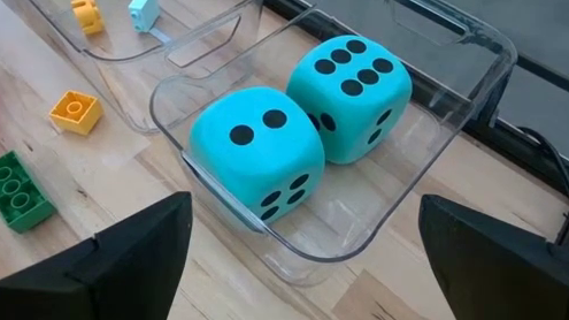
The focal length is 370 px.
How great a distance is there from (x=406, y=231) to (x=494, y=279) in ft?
0.841

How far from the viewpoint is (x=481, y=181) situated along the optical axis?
1.172 ft

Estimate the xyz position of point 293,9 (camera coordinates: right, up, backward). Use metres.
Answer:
(0.011, 0.183, -0.448)

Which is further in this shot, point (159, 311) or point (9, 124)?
point (9, 124)

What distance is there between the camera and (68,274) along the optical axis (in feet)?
0.196

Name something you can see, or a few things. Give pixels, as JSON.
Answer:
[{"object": "clear tub", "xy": [387, 180]}]

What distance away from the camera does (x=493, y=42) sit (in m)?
0.338

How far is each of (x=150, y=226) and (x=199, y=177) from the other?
0.545ft

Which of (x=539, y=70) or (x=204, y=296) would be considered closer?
(x=204, y=296)

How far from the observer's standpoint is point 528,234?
8.1 centimetres

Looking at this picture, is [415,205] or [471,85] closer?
[415,205]

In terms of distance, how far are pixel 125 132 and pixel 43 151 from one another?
0.245 feet

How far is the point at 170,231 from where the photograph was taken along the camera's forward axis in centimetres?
8.9

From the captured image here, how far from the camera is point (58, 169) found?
328 millimetres

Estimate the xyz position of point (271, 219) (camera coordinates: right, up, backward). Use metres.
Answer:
(-0.011, -0.047, -0.304)

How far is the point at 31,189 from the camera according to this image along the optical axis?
0.981 feet

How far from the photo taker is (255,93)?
28.1cm

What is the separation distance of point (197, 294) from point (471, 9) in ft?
7.405
